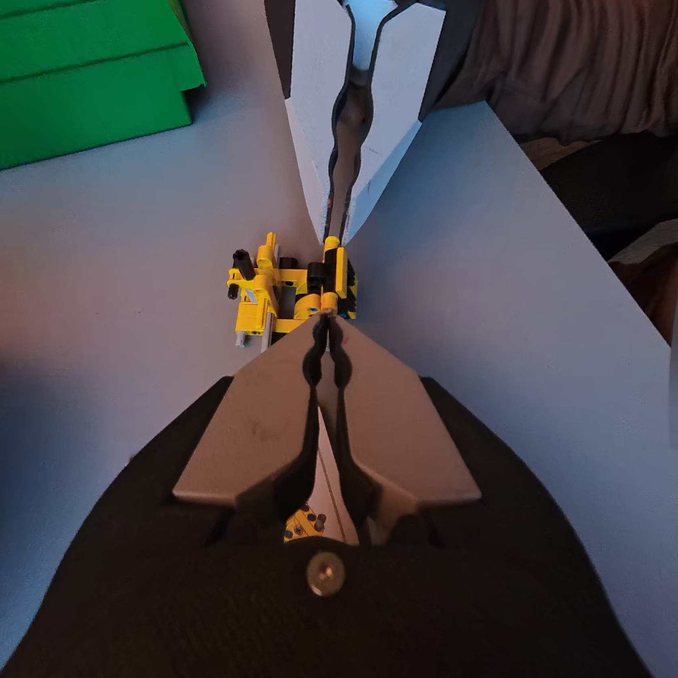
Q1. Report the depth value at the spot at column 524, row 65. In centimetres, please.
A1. 24 cm

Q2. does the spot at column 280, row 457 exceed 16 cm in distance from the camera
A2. No

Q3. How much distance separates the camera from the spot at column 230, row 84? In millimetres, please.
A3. 259 mm

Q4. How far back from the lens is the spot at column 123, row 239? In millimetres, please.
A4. 207 mm

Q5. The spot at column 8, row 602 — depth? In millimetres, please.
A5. 138 mm

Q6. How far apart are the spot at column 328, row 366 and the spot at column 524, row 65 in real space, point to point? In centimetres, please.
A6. 26 cm

